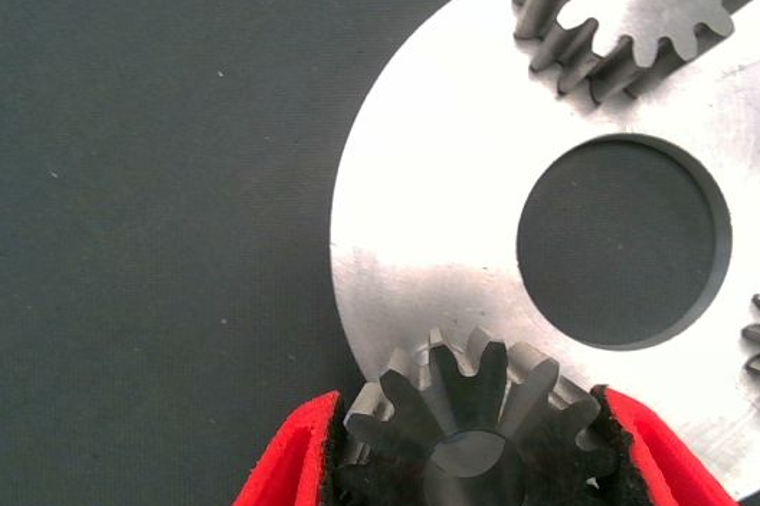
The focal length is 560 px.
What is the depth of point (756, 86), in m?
0.126
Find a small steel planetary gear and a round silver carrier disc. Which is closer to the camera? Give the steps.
Small steel planetary gear: at (433, 472), depth ~ 8.5 cm
Round silver carrier disc: at (459, 131), depth ~ 12.7 cm
Depths: 8.5 < 12.7
Answer: small steel planetary gear
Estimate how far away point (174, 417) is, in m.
0.139
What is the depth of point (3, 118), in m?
0.134
